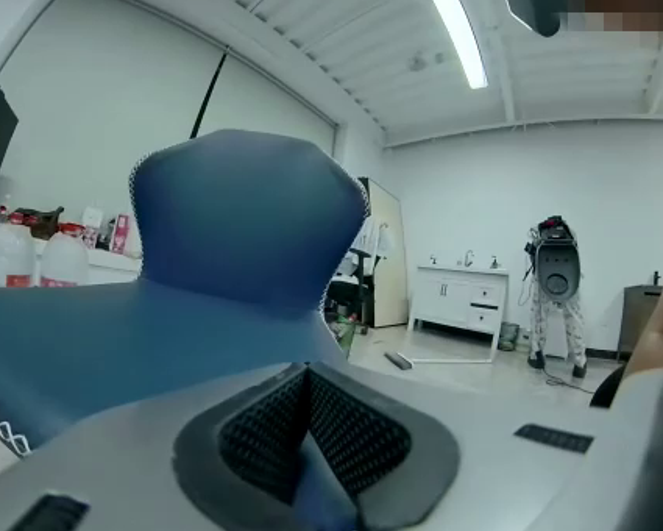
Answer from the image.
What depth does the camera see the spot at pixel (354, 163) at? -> 314.6 centimeters
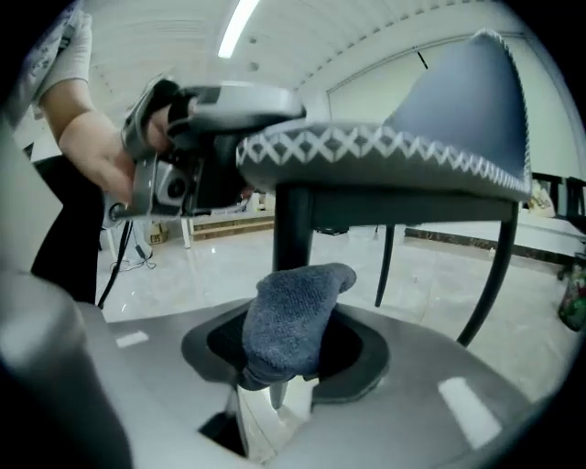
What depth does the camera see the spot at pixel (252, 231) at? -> 212.9 centimeters
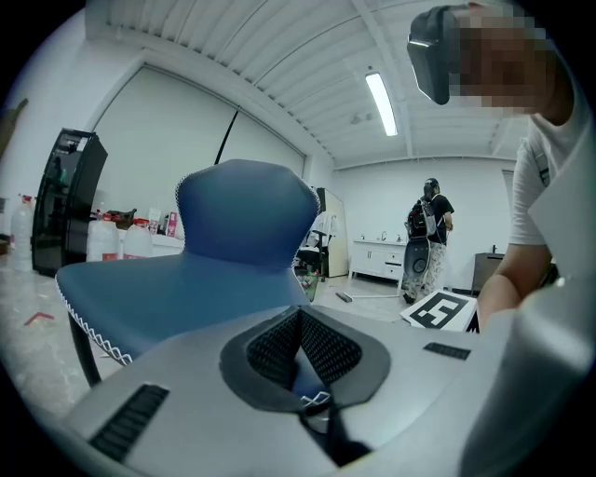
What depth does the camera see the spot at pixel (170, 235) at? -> 126.4 centimeters
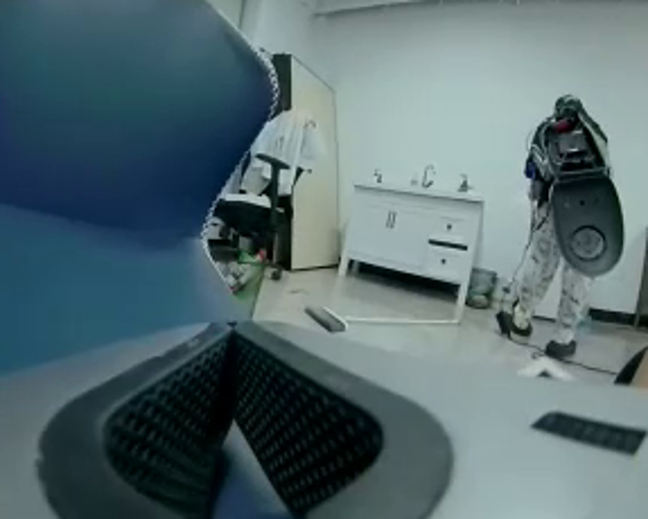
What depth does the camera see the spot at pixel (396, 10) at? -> 304.0 centimeters
